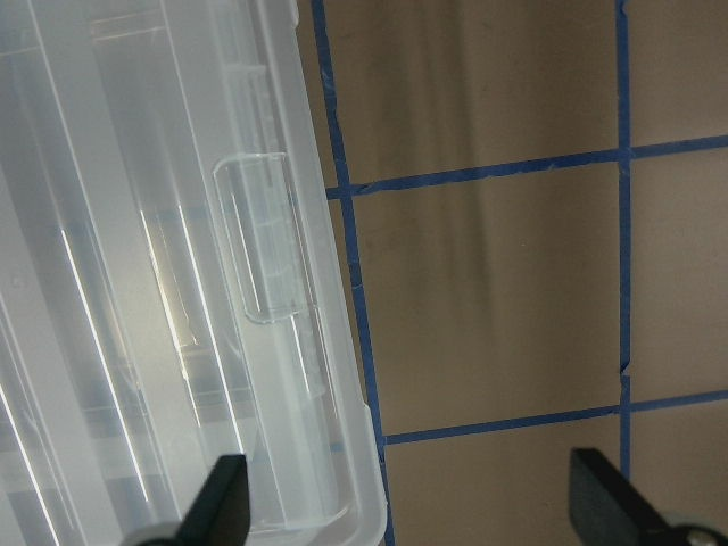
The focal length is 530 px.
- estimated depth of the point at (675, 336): 49.0cm
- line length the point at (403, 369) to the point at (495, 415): 10.2cm
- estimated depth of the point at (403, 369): 48.9cm
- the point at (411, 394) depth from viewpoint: 49.6cm
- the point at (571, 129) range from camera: 43.9cm
